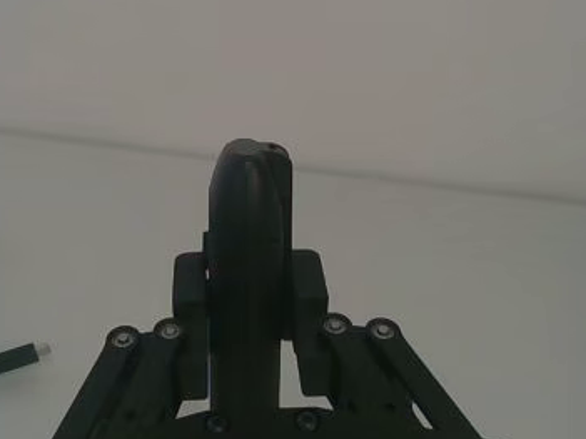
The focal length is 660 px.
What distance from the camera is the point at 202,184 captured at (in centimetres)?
54.9

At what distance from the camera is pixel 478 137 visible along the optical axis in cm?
58.1

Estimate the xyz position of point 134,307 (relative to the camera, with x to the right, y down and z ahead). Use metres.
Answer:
(-0.104, 0.057, 0.428)

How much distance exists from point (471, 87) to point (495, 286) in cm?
16.9

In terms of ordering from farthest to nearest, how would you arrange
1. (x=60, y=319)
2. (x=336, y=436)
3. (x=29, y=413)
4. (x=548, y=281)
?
(x=548, y=281) > (x=60, y=319) > (x=29, y=413) > (x=336, y=436)

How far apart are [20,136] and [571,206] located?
48.9 cm

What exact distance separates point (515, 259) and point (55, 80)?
1.402ft

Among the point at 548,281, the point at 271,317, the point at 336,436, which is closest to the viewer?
the point at 336,436

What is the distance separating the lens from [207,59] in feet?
1.85

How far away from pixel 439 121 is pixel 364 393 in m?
0.47

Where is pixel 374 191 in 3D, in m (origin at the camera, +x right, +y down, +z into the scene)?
(0.068, -0.025, 0.567)

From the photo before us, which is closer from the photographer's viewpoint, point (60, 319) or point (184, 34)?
point (60, 319)

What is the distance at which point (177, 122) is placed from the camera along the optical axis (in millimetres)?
604

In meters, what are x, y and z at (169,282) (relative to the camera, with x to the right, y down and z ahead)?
(-0.085, 0.043, 0.451)

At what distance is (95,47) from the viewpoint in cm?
56.9

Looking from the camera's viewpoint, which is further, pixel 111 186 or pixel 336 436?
pixel 111 186

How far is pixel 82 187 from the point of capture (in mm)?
525

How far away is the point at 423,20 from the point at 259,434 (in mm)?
467

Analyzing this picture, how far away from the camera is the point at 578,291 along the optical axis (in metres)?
0.50

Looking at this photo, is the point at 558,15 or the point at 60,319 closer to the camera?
the point at 60,319

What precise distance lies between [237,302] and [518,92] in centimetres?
45.8

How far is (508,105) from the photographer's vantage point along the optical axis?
22.12 inches

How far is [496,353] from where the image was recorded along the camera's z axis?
44.1 centimetres
